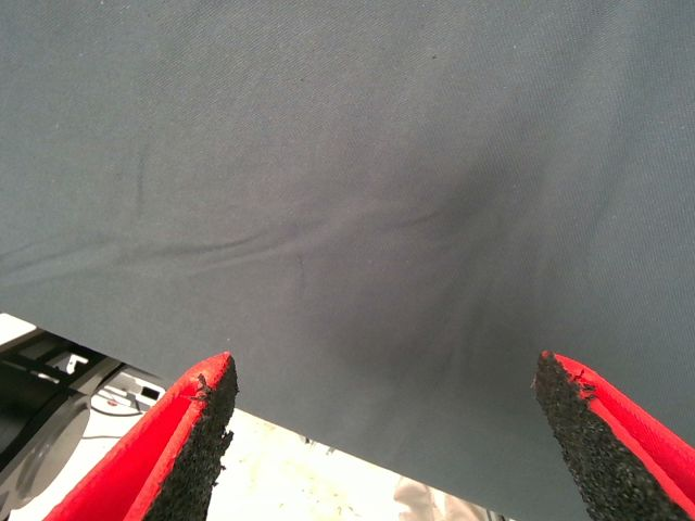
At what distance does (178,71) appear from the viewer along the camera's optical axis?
0.155 metres

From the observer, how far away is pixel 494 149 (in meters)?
0.159

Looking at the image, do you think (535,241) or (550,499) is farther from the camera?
(550,499)

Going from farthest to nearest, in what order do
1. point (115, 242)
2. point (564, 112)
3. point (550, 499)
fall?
point (550, 499)
point (115, 242)
point (564, 112)

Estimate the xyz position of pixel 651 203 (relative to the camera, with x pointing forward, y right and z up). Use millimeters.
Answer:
(163, 119, 26)

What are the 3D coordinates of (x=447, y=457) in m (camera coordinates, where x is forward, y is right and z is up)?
(0.217, 0.051, -0.099)

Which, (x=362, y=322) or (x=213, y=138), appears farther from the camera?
(x=362, y=322)

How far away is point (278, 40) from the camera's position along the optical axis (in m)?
0.150

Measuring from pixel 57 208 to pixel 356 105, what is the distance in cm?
13.5

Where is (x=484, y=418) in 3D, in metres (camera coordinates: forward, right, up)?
(0.206, 0.067, -0.074)

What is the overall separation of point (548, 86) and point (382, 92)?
60mm

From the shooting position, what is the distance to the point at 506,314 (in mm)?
184

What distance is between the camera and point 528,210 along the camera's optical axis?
0.548 feet

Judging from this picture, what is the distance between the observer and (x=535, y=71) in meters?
0.149

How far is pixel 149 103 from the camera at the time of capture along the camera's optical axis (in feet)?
0.524

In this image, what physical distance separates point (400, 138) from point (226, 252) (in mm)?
87

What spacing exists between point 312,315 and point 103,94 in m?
0.122

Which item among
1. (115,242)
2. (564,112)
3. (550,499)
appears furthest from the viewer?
(550,499)

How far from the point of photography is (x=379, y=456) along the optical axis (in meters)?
0.220

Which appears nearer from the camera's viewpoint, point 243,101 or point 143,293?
point 243,101

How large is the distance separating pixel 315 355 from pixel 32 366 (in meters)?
0.529

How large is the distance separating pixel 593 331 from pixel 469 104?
114 millimetres

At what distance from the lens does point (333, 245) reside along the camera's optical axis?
0.582 ft
